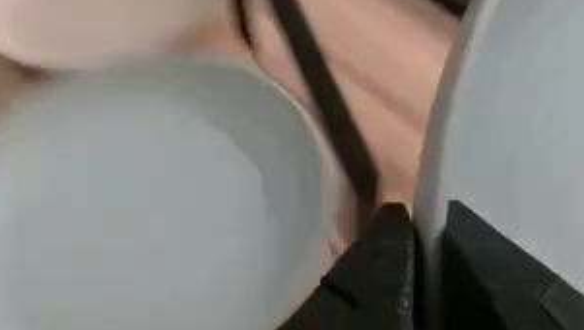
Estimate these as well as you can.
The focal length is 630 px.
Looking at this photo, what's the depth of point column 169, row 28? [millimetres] 479 mm
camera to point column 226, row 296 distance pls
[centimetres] 29.6 cm
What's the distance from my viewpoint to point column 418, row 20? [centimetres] 46.6 cm
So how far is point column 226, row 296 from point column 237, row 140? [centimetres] 8.6 cm
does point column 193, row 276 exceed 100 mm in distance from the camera yes
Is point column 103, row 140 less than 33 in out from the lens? yes
